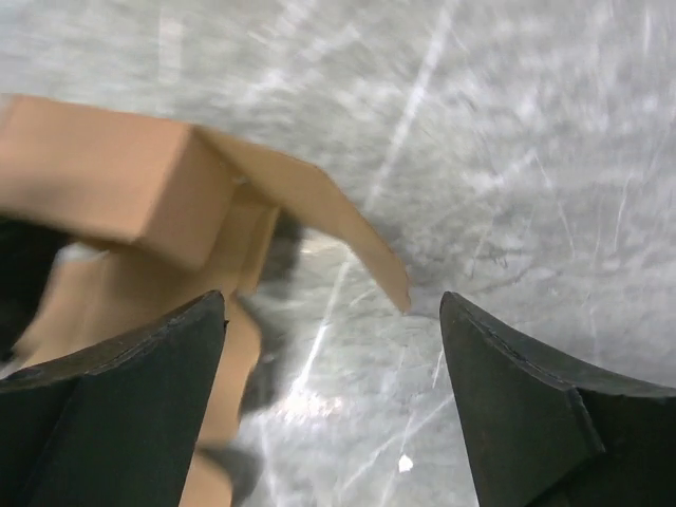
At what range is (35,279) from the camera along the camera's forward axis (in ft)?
0.743

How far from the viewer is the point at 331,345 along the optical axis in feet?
0.874

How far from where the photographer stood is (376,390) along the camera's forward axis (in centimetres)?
25.9

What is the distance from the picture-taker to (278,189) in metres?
0.233

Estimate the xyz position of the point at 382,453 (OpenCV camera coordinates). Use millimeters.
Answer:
(23, 124, 254)

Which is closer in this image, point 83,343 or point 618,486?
point 618,486

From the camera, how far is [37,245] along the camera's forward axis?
0.744ft

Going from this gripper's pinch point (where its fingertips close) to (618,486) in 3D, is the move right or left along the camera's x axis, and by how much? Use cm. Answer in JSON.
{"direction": "right", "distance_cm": 4.3}

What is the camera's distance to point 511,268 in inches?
9.97

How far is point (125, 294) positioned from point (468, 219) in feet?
0.788

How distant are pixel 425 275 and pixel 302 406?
0.114 meters

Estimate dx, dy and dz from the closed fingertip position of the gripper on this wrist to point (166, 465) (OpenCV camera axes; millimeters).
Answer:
(-39, 35, -47)

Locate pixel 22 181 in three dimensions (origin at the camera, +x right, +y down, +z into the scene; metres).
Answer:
(-0.152, -0.033, 0.193)

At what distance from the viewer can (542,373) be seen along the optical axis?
0.077 meters

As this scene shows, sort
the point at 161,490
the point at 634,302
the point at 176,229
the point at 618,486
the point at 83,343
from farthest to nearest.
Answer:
1. the point at 83,343
2. the point at 634,302
3. the point at 176,229
4. the point at 161,490
5. the point at 618,486

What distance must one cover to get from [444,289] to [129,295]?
0.216 meters

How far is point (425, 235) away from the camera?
0.264 meters

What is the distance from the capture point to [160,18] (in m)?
0.315

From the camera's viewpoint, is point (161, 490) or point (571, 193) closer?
point (161, 490)

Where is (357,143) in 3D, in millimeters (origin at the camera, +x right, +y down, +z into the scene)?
(8, -72, 278)

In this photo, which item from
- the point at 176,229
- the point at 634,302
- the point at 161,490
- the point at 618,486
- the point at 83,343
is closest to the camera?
the point at 618,486

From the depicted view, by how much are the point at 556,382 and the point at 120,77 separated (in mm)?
357

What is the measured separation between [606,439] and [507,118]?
24.6 cm

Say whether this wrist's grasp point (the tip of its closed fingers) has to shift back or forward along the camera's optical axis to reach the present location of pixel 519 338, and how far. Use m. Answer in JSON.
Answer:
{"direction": "back", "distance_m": 0.051}

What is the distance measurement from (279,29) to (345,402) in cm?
26.2

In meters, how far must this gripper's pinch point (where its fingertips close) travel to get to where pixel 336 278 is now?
0.121

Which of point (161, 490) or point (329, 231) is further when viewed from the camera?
point (329, 231)
